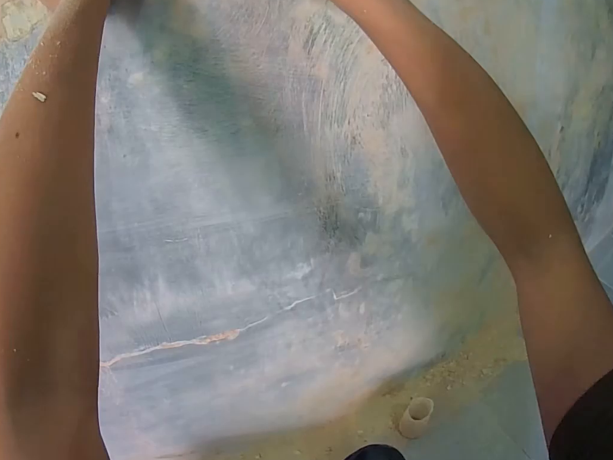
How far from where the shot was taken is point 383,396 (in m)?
0.839

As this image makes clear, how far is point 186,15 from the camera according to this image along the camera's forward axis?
0.952ft

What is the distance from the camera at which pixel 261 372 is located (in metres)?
0.593

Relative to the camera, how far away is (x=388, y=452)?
585 millimetres

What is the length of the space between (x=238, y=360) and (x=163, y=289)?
195 millimetres

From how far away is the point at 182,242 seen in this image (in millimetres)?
407

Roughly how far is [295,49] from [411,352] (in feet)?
2.306

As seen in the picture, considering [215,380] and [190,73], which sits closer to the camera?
[190,73]

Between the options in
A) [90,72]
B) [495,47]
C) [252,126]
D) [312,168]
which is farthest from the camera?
[495,47]

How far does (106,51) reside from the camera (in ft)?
0.898

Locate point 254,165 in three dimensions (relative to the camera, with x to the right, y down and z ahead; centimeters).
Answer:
(-5.7, -7.2, 40.0)

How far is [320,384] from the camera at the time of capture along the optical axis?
2.263 feet

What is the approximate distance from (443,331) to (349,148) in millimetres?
588

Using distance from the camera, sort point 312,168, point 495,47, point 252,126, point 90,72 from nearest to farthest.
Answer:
point 90,72, point 252,126, point 312,168, point 495,47

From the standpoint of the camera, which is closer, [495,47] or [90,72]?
[90,72]

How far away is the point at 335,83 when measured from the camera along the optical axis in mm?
396

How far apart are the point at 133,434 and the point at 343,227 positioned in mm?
532

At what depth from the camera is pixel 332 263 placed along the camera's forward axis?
531 millimetres

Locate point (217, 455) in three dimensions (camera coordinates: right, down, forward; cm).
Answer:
(-17.0, 49.9, 68.0)

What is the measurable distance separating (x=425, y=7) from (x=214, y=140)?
0.322 metres

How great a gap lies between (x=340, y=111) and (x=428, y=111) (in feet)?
0.565

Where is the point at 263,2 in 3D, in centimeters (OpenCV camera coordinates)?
(-3.5, -22.6, 31.5)
